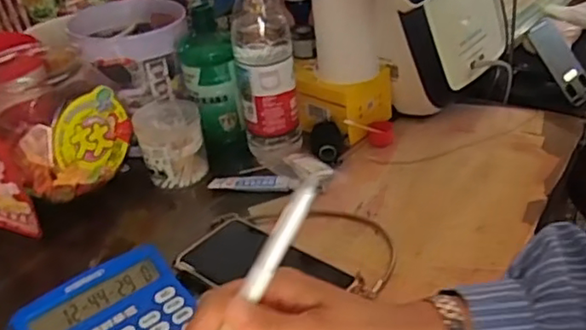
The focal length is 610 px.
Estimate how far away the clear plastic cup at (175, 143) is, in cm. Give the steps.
Edge pixels: (162, 100), (179, 188)
True span ≈ 10.3 cm
Span in the image = √((179 - 162)² + (188 - 100)²) = 90 px
Distance from the camera = focal length · true span / span in the image = 610 · 10.3 / 90 = 69.8 cm
